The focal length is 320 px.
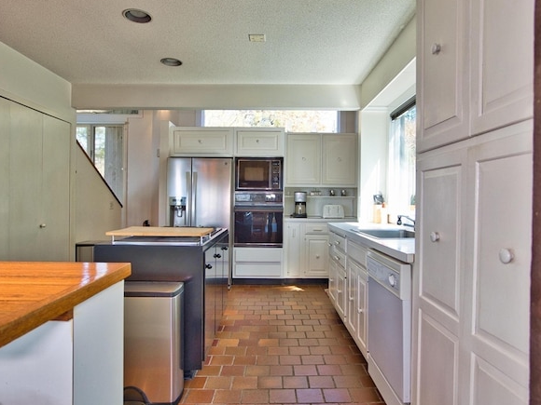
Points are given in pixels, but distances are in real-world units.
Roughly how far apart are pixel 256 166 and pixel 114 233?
8.40 ft

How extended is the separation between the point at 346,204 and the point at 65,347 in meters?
4.35

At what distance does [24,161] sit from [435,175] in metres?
3.64

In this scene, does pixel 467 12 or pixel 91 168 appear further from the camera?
pixel 91 168

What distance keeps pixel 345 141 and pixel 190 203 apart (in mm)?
2310

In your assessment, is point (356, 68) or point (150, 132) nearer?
point (356, 68)

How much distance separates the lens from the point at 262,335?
2.81m

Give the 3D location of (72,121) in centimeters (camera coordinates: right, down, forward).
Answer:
(-241, -99, 399)

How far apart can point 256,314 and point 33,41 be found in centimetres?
327

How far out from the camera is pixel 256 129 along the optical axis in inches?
176

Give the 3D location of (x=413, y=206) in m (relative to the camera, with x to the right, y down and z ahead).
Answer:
(1.43, 0.04, 3.15)

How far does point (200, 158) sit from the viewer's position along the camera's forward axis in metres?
4.38

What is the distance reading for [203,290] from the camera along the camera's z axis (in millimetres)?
2136

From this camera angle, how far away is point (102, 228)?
4446 mm

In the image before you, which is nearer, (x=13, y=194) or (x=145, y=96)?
(x=13, y=194)

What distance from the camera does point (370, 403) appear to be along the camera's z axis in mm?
1867

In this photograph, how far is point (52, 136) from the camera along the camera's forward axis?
3605 mm

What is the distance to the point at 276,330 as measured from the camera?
2906 millimetres

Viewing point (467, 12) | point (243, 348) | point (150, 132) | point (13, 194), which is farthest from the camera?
point (150, 132)

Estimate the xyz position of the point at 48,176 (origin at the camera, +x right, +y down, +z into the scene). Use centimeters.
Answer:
(-239, -28, 354)

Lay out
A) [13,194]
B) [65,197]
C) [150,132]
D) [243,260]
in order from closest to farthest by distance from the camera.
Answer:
[13,194]
[65,197]
[243,260]
[150,132]

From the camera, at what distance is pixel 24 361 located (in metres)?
0.85

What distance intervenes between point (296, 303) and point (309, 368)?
4.76ft
